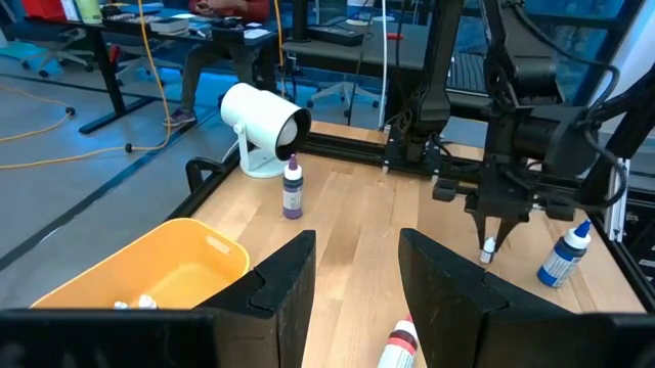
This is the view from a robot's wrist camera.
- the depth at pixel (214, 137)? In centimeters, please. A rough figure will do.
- It's roughly 269 cm from the lens.
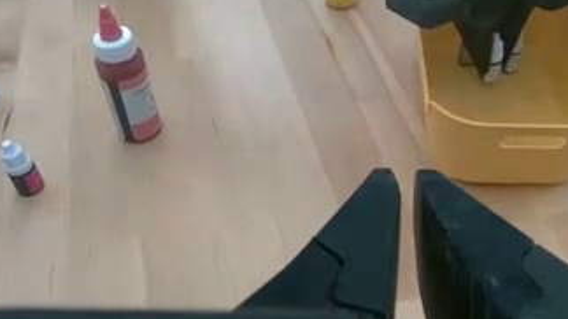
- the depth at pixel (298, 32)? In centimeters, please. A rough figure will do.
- It's roughly 57 cm from the lens.
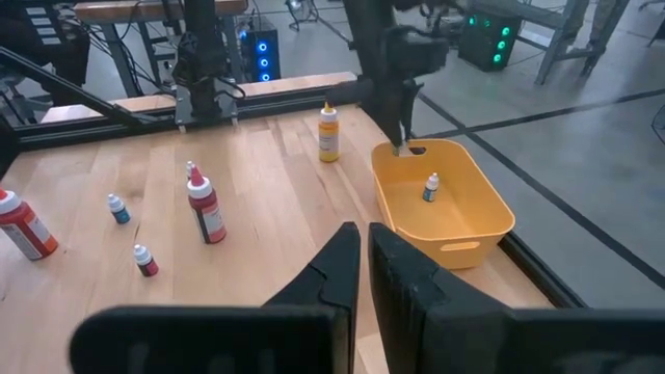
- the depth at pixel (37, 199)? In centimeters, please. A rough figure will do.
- It's roughly 54 cm from the lens.
